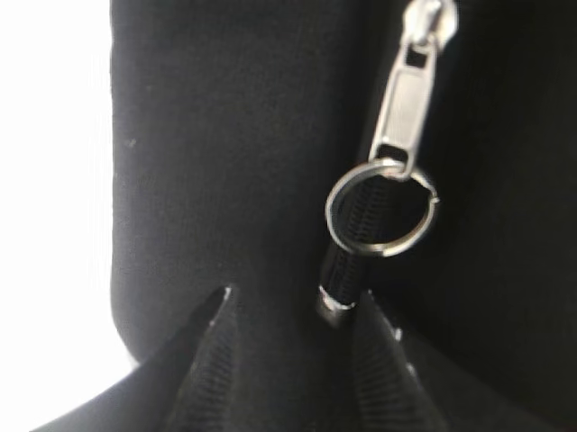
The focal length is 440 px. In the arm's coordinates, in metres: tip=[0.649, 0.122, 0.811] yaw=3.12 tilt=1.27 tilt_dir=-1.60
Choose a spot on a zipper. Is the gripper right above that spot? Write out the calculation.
Zipper: at (383, 194)
Where the gripper would land: (298, 342)
Offset right in the image ≈ 0.018 m
Offset up in the image ≈ 0.008 m
Image right, in the arm's axes = (cos(yaw), sin(yaw)) = (cos(3.12), sin(3.12)) = (-1.000, 0.022)
Image up, in the arm's axes = (-sin(yaw), cos(yaw)) = (-0.022, -1.000)
Move = offset right × image right + offset up × image up = 0.018 × (-1.000, 0.022) + 0.008 × (-0.022, -1.000) = (-0.018, -0.008) m
Target = tip + move = (0.649, 0.122) + (-0.018, -0.008) = (0.631, 0.114) m
Distance to move = √((-0.018)² + (-0.008)²) = 0.01970 m
Lined up (within 0.02 m)? 0.01970 < 0.02, so yes
